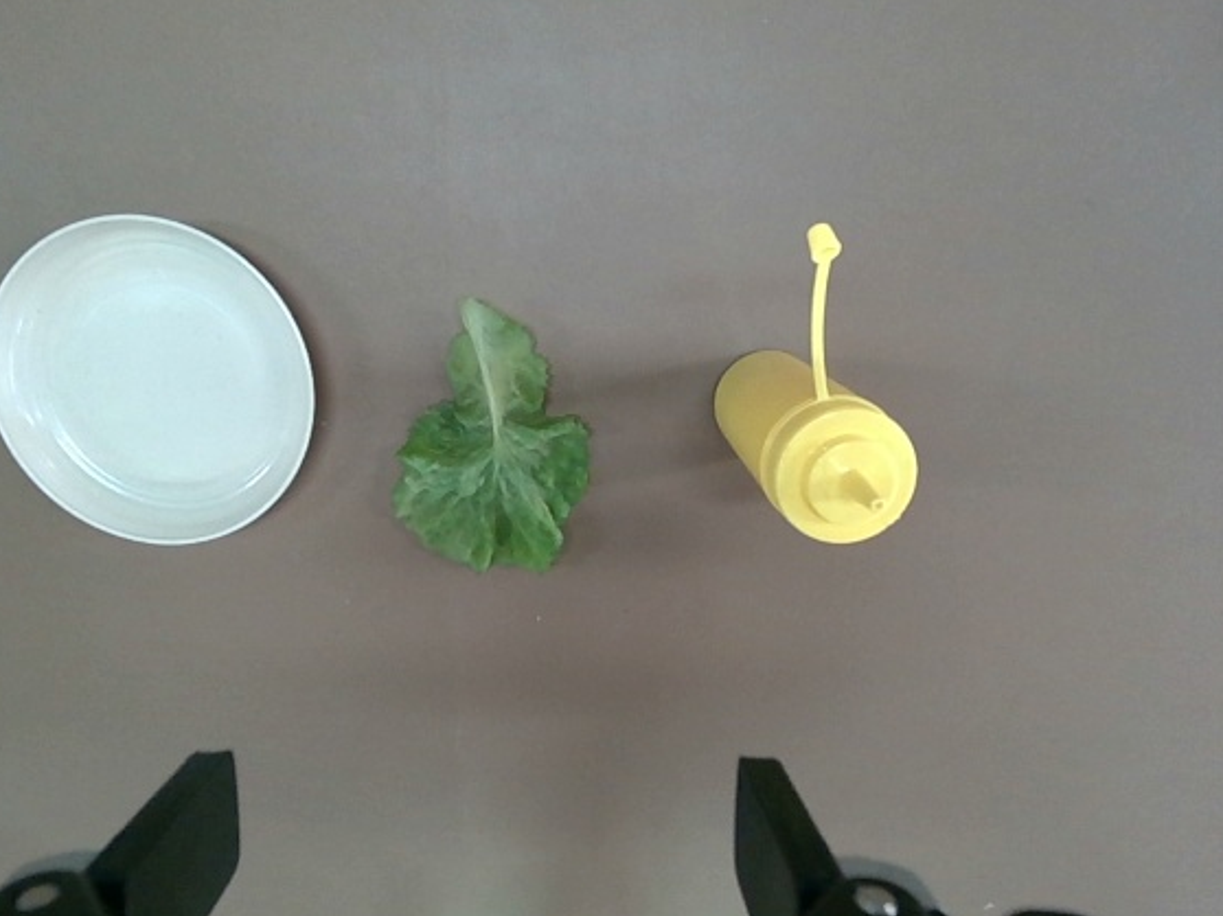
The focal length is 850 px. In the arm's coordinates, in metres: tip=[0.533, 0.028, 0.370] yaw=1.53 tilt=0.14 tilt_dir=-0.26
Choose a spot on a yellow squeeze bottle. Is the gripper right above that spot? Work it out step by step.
Yellow squeeze bottle: pixel (825, 454)
Going straight down, the gripper lands at: (545, 417)
Error right in the image ≈ 0.121 m
Error up in the image ≈ 0.015 m, ignoring height (the point only appears below the landing spot because of the viewpoint)
Image right, in the arm's axes = (cos(yaw), sin(yaw)) = (cos(1.53), sin(1.53)) = (0.041, 0.999)
Image up, in the arm's axes = (-sin(yaw), cos(yaw)) = (-0.999, 0.041)
Move = error right · image right + error up · image up = 0.121 · (0.041, 0.999) + 0.015 · (-0.999, 0.041) = (-0.010, 0.121) m
New position = tip + move = (0.533, 0.028) + (-0.010, 0.121) = (0.523, 0.149) m
Distance to move = √((-0.010)² + 0.121²) = 0.121 m
Lined up (within 0.02 m)? 0.121 ≥ 0.02, so no
